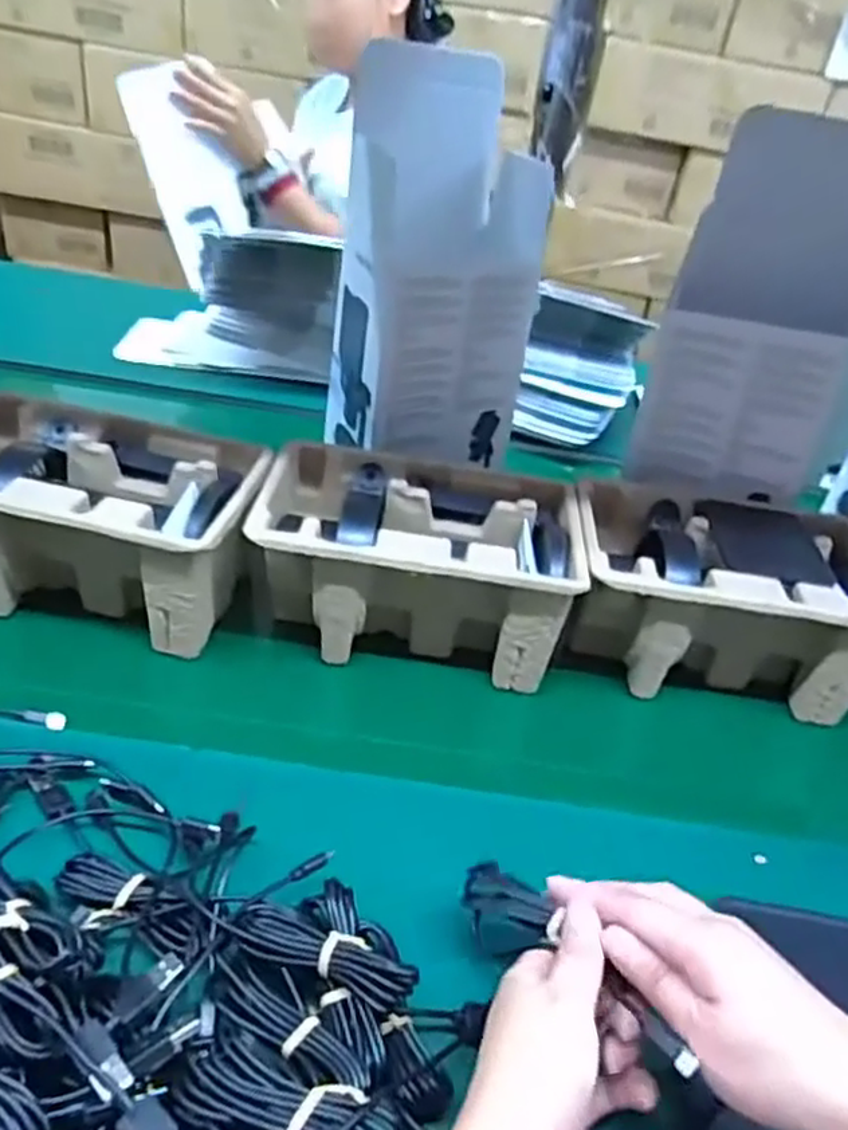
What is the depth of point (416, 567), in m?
0.555
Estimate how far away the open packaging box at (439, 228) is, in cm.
75.0
